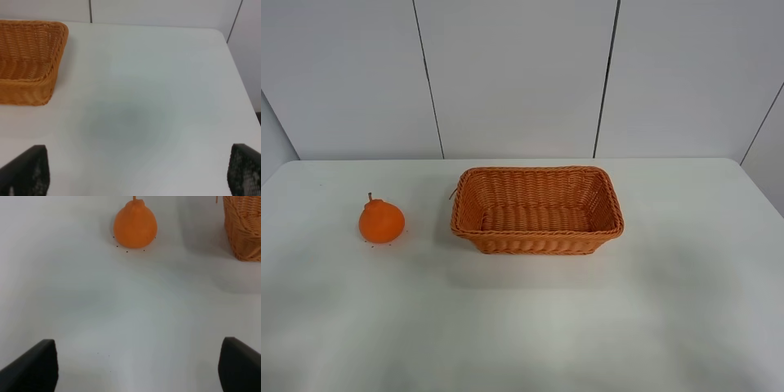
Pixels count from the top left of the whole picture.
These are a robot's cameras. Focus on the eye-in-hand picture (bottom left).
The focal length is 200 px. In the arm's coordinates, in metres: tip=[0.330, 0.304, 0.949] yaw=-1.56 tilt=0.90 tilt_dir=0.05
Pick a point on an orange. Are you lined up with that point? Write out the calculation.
Orange: at (134, 224)
Going straight down, the gripper lands at: (137, 385)
Error right in the image ≈ -0.001 m
Error up in the image ≈ 0.281 m
Image right, in the arm's axes = (cos(yaw), sin(yaw)) = (cos(-1.56), sin(-1.56)) = (0.011, -1.000)
Image up, in the arm's axes = (-sin(yaw), cos(yaw)) = (1.000, 0.011)
Move = error right × image right + error up × image up = -0.001 × (0.011, -1.000) + 0.281 × (1.000, 0.011) = (0.281, 0.004) m
Target = tip + move = (0.330, 0.304) + (0.281, 0.004) = (0.611, 0.308) m
Distance to move = √(0.281² + 0.004²) = 0.281 m
Lined up (within 0.02 m)? 0.281 ≥ 0.02, so no
